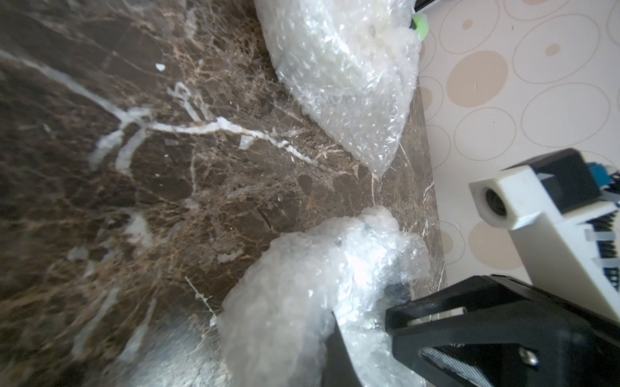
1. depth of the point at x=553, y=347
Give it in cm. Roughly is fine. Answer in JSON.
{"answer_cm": 10}
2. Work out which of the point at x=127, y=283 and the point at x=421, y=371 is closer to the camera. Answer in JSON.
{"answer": "point at x=127, y=283"}
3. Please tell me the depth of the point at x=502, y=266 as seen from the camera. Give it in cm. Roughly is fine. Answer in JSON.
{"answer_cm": 47}
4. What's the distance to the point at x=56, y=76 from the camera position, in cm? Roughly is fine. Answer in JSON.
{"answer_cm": 8}
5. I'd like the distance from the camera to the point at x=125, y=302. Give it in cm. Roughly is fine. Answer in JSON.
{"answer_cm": 9}
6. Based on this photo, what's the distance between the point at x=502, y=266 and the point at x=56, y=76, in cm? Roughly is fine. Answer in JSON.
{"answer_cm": 67}
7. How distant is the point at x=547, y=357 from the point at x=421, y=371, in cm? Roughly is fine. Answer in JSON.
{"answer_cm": 6}
